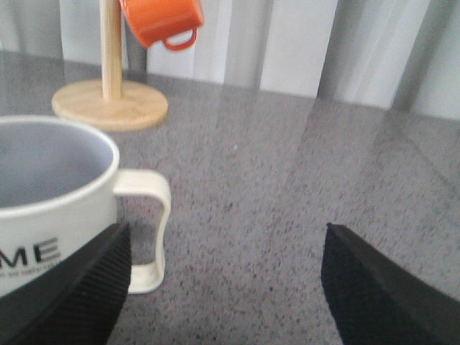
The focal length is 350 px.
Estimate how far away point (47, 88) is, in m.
0.454
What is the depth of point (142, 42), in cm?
37.4
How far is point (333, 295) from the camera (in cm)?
10.8
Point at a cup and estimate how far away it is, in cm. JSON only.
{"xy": [154, 21], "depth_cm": 35.4}
